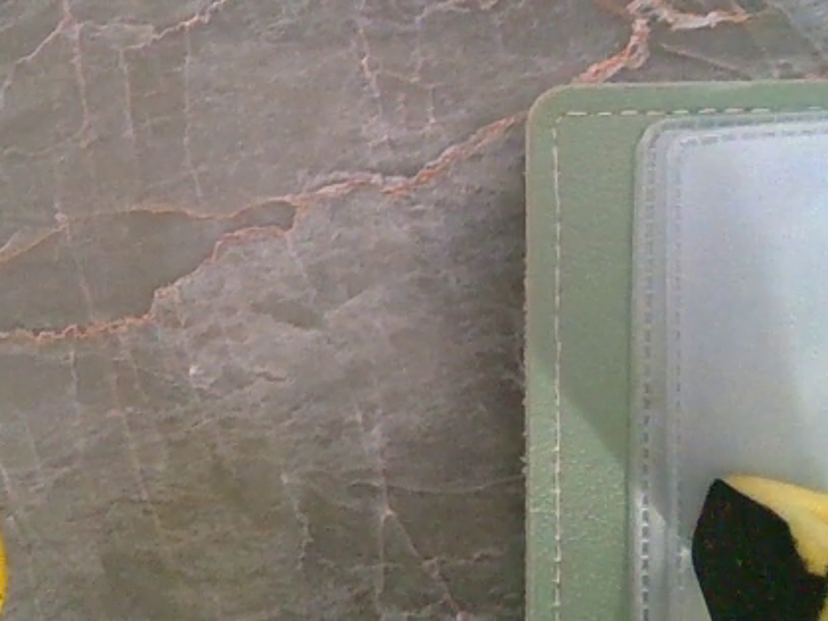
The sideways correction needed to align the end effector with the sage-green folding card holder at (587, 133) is 3.0 centimetres to the right.
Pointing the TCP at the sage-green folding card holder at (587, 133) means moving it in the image up.
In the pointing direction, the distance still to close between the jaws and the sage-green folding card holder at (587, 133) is 2.6 centimetres.
